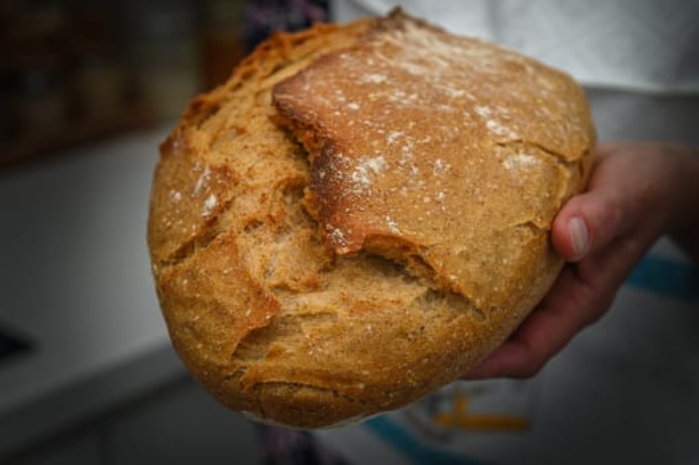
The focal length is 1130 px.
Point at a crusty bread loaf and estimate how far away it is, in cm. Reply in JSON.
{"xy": [360, 214], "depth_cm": 46.1}
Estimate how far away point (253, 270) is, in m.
0.466
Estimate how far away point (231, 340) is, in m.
0.461
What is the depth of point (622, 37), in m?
0.616
